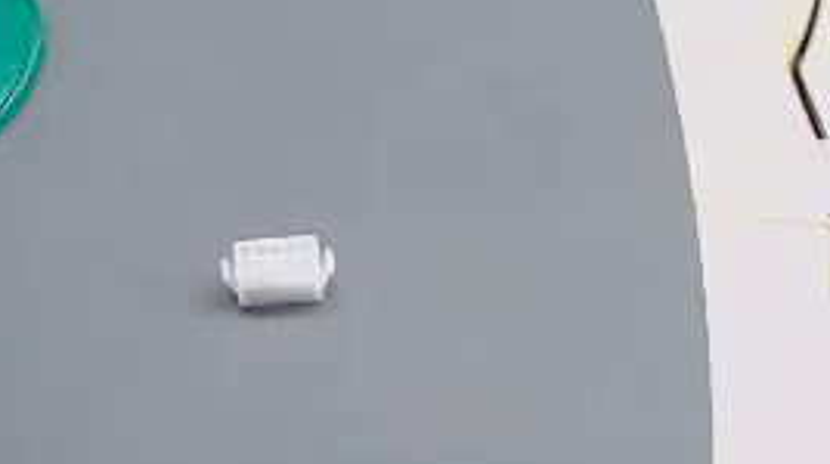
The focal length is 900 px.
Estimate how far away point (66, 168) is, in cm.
27.0
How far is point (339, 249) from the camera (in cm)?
26.2
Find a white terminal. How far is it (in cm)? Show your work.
Location: (270, 270)
Edge pixels: (221, 276), (332, 266)
Size in the image = √((332 - 221)² + (276 - 266)²) = 111 px
True size ≈ 3.0 cm
Distance = focal length · true size / size in the image = 900 · 3.0 / 111 = 24.3 cm
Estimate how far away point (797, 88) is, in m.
0.29
